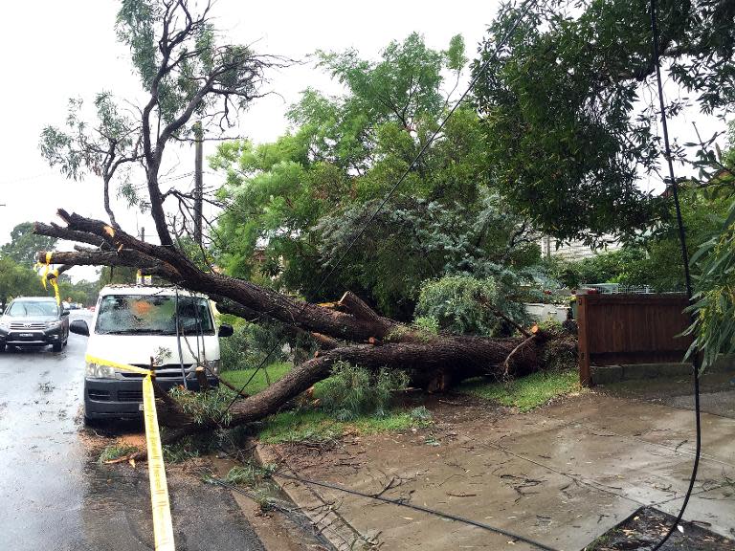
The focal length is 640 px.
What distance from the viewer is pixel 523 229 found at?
457 inches

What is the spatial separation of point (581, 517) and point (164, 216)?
8057mm

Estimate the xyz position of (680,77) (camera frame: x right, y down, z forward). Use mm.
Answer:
(3024, -1916, 6129)

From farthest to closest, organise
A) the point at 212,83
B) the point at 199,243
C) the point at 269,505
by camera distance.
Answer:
the point at 212,83 → the point at 199,243 → the point at 269,505

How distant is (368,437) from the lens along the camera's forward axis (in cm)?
729

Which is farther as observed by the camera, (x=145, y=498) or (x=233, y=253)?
(x=233, y=253)

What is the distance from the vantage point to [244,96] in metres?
13.4

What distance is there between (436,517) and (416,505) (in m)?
0.30

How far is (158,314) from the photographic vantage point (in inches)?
372

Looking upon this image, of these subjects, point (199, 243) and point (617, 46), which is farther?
point (199, 243)

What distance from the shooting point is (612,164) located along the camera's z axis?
21.2ft

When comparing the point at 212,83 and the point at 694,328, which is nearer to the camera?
the point at 694,328

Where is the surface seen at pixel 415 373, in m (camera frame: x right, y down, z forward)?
(0.70, 1.42, 9.20)

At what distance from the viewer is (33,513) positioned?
5.35 m

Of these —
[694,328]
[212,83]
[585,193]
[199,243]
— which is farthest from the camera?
[212,83]

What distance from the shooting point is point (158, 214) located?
1045 cm

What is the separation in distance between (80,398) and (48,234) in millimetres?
4911

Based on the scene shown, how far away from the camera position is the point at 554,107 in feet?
20.9

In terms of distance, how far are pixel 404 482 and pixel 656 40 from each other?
4083 millimetres

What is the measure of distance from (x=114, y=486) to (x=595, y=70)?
627cm

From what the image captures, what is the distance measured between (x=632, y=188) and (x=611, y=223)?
407 millimetres

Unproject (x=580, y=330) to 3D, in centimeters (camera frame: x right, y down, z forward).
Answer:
(293, 76, 873)

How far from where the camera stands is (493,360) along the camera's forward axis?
925cm
